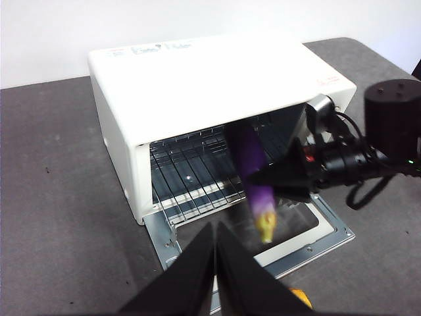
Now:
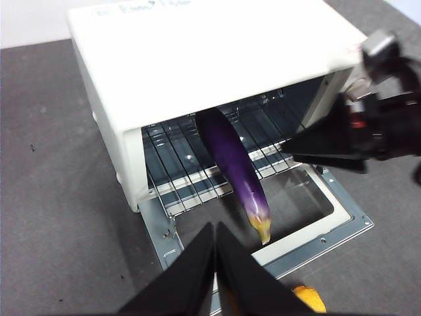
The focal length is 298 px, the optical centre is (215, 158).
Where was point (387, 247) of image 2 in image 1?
[368, 256]
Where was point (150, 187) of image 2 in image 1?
[154, 202]
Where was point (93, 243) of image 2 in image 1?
[101, 253]
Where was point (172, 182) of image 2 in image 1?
[175, 197]
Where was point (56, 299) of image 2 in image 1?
[68, 301]
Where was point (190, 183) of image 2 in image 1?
[190, 199]
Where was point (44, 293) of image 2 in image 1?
[56, 296]
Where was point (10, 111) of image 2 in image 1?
[28, 138]
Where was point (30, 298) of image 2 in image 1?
[43, 301]
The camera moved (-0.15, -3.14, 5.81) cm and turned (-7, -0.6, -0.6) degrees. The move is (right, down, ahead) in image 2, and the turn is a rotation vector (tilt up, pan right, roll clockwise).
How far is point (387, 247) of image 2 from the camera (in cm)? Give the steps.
In image 1: (368, 256)
Lens distortion: small
Without the rotation = (368, 256) rotated by (7, 0.6, 0.6) degrees = (366, 219)
Parallax in y = 219 - 247 = -28 px
Pixels from centre = 219 - 158 = 61 px
Depth = (focal length × move down - pixels from centre × move ahead) / parallax = (298 × (-3.14) - 61 × 5.81) / (-28) = (-935.72 - 354.41) / (-28) = -1290.13 / (-28) = 46.1 cm
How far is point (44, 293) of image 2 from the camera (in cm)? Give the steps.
In image 1: (56, 296)
Lens distortion: small
Without the rotation = (56, 296) rotated by (7, 0.6, 0.6) degrees = (66, 252)
Parallax in y = 252 - 293 = -41 px
Pixels from centre = 252 - 158 = 94 px
Depth = (focal length × move down - pixels from centre × move ahead) / parallax = (298 × (-3.14) - 94 × 5.81) / (-41) = (-935.72 - 546.14) / (-41) = -1481.86 / (-41) = 36.1 cm
